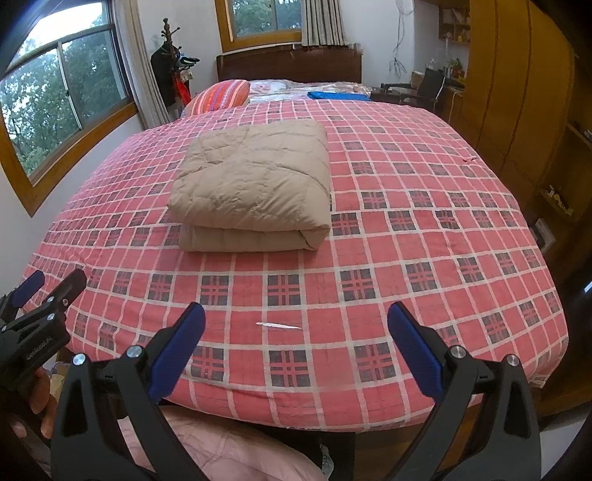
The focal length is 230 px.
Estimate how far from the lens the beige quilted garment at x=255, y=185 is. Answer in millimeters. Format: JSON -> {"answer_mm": 239}
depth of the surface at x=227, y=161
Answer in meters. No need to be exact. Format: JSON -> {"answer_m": 0.27}
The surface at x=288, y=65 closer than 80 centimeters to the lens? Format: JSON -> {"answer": false}
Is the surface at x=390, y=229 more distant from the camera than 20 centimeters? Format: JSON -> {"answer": true}
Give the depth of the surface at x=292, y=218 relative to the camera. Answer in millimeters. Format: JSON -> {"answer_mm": 238}
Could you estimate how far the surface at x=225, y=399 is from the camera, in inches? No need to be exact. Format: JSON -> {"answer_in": 7}
